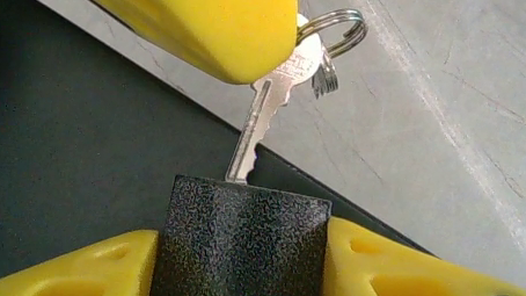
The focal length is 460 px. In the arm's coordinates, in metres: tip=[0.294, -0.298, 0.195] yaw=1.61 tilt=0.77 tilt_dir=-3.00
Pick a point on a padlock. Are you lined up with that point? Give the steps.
Padlock: at (240, 259)
Spot straight below the gripper: (237, 252)
Gap right in the image ≈ 0.002 m
Gap up in the image ≈ 0.000 m
Image right, in the arm's axes = (cos(yaw), sin(yaw)) = (cos(1.61), sin(1.61)) = (-0.039, 0.999)
Image up, in the arm's axes = (-sin(yaw), cos(yaw)) = (-0.999, -0.039)
Move = gap right * image right + gap up * image up = 0.002 * (-0.039, 0.999) + 0.000 * (-0.999, -0.039) = (0.000, 0.002) m
Goal = tip + move = (0.294, -0.298) + (0.000, 0.002) = (0.294, -0.296) m
Distance to move = sqrt(0.000^2 + 0.002^2) = 0.002 m
Lined up (within 0.02 m)? 0.002 < 0.02, so yes
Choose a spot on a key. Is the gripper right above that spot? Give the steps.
Key: at (257, 120)
Spot straight below the gripper: (237, 252)
Gap right in the image ≈ 0.005 m
Gap up in the image ≈ 0.028 m
Image right, in the arm's axes = (cos(yaw), sin(yaw)) = (cos(1.61), sin(1.61)) = (-0.039, 0.999)
Image up, in the arm's axes = (-sin(yaw), cos(yaw)) = (-0.999, -0.039)
Move = gap right * image right + gap up * image up = 0.005 * (-0.039, 0.999) + 0.028 * (-0.999, -0.039) = (-0.028, 0.004) m
Goal = tip + move = (0.294, -0.298) + (-0.028, 0.004) = (0.266, -0.294) m
Distance to move = sqrt((-0.028)^2 + 0.004^2) = 0.028 m
Lined up (within 0.02 m)? 0.028 >= 0.02, so no
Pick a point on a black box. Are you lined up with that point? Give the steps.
Black box: at (8, 125)
Spot straight below the gripper: (237, 252)
Gap right in the image ≈ -0.056 m
Gap up in the image ≈ 0.029 m
Image right, in the arm's axes = (cos(yaw), sin(yaw)) = (cos(1.61), sin(1.61)) = (-0.039, 0.999)
Image up, in the arm's axes = (-sin(yaw), cos(yaw)) = (-0.999, -0.039)
Move = gap right * image right + gap up * image up = -0.056 * (-0.039, 0.999) + 0.029 * (-0.999, -0.039) = (-0.027, -0.057) m
Goal = tip + move = (0.294, -0.298) + (-0.027, -0.057) = (0.267, -0.355) m
Distance to move = sqrt((-0.027)^2 + (-0.057)^2) = 0.063 m
Lined up (within 0.02 m)? 0.063 >= 0.02, so no
